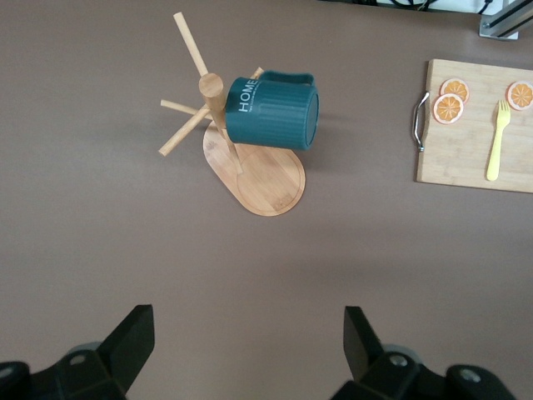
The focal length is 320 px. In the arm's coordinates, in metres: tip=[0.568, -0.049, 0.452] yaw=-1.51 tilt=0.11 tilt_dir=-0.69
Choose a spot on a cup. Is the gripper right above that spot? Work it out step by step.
Cup: pixel (275, 112)
Where the gripper would land: (246, 234)
Offset right in the image ≈ 0.034 m
Offset up in the image ≈ 0.157 m
Image right, in the arm's axes = (cos(yaw), sin(yaw)) = (cos(-1.51), sin(-1.51)) = (0.061, -0.998)
Image up, in the arm's axes = (-sin(yaw), cos(yaw)) = (0.998, 0.061)
Move = offset right × image right + offset up × image up = 0.034 × (0.061, -0.998) + 0.157 × (0.998, 0.061) = (0.159, -0.024) m
Target = tip + move = (0.568, -0.049) + (0.159, -0.024) = (0.727, -0.073) m
Distance to move = √(0.159² + (-0.024)²) = 0.161 m
Lined up (within 0.02 m)? 0.161 ≥ 0.02, so no
